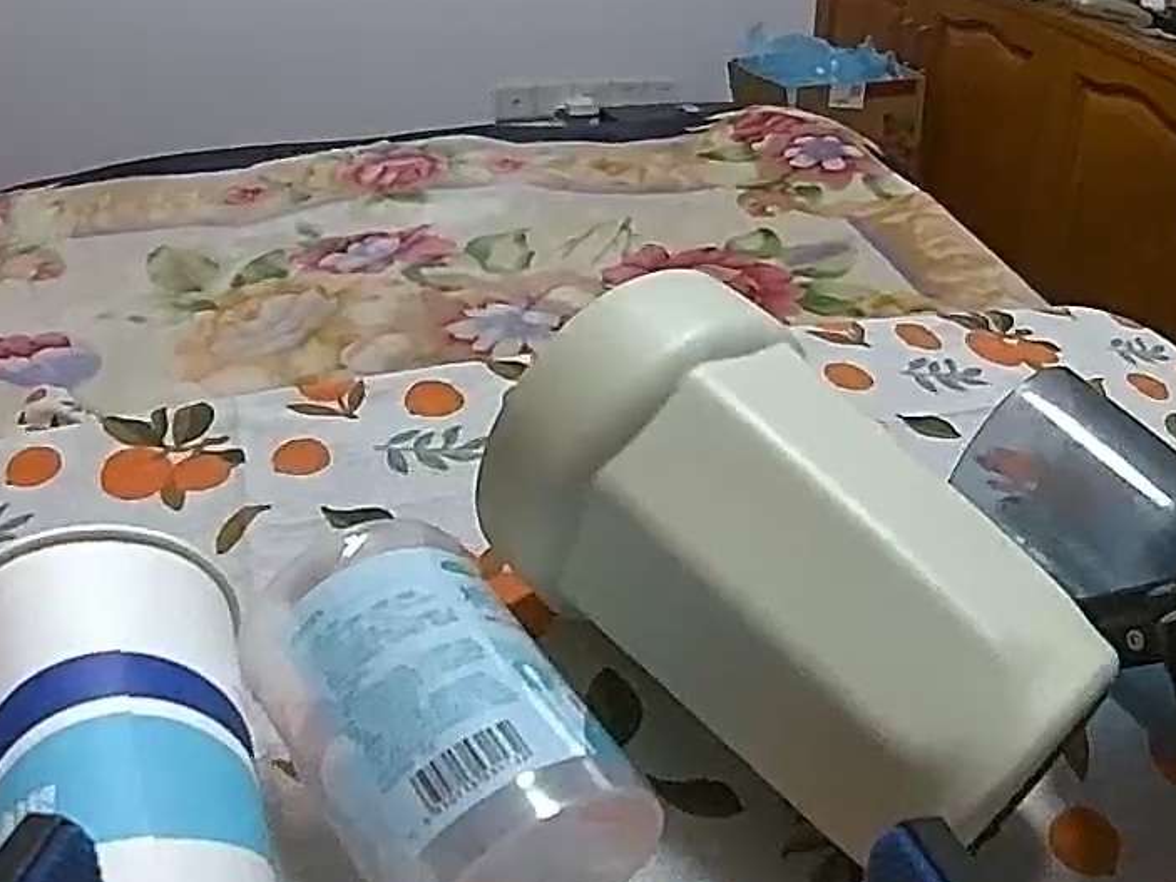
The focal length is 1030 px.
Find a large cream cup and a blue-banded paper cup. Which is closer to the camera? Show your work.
Large cream cup: at (798, 586), depth ≈ 18.9 cm
Blue-banded paper cup: at (119, 753), depth ≈ 16.8 cm
Compare the depths: 16.8 < 18.9
Answer: blue-banded paper cup
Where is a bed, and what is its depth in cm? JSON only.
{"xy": [395, 255], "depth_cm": 104.2}
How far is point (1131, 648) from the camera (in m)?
0.204
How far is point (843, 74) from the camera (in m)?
1.736
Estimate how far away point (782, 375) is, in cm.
21.6
